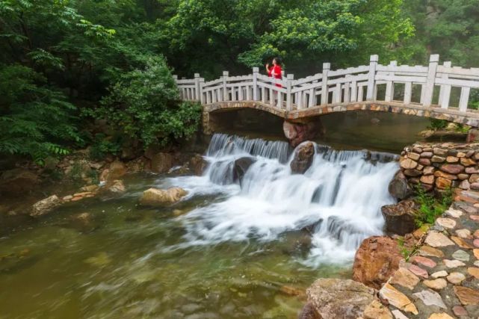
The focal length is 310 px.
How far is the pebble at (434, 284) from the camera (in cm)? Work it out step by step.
Endpoints: (423, 284), (446, 281)
Actual span ≈ 22.5 cm
Apparent span = √((446 − 423)² + (284 − 281)²) = 23 px
Depth = focal length × actual span / apparent span = 310 × 22.5 / 23 = 303.3 cm
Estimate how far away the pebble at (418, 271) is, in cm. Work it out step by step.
Endpoints: (406, 265), (428, 276)
Actual span ≈ 25.1 cm
Apparent span = √((428 − 406)² + (276 − 265)²) = 25 px
Depth = focal length × actual span / apparent span = 310 × 25.1 / 25 = 311.2 cm
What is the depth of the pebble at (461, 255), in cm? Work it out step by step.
Endpoints: (451, 254), (469, 259)
Actual span ≈ 20.8 cm
Apparent span = √((469 − 451)² + (259 − 254)²) = 19 px
Depth = focal length × actual span / apparent span = 310 × 20.8 / 19 = 339.4 cm
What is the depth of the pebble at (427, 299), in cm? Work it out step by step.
Endpoints: (412, 294), (446, 308)
Actual span ≈ 34.1 cm
Apparent span = √((446 − 412)² + (308 − 294)²) = 37 px
Depth = focal length × actual span / apparent span = 310 × 34.1 / 37 = 285.7 cm
